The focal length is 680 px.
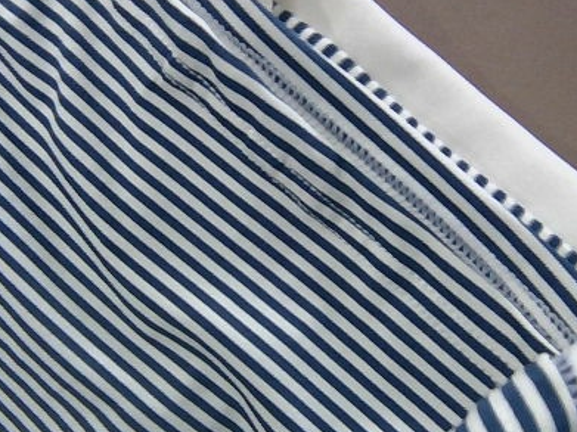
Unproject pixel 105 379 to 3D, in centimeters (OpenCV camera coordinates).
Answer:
(-6.1, 5.5, 22.2)

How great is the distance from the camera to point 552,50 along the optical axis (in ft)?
0.71

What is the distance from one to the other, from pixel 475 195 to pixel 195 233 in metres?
0.09

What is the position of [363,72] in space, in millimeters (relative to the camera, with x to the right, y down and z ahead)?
(23, -45, 219)

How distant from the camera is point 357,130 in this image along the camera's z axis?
0.21 metres

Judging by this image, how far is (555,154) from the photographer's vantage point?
0.21m

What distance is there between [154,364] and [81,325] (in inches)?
1.16

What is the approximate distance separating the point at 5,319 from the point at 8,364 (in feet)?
0.06

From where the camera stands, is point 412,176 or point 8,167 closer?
point 412,176

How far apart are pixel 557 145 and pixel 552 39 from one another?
3.3 centimetres

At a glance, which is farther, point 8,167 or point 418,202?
point 8,167

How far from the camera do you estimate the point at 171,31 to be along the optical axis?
0.730 feet

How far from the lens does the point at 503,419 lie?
18.3cm

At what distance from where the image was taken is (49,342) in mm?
227

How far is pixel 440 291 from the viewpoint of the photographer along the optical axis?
21.1 centimetres

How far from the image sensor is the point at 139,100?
22.5 cm

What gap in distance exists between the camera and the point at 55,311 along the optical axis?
22.9 centimetres

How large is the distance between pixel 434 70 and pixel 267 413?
11.8 centimetres

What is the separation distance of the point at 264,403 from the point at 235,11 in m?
0.12

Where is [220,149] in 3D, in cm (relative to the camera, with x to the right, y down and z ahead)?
(-2.2, -2.1, 22.2)
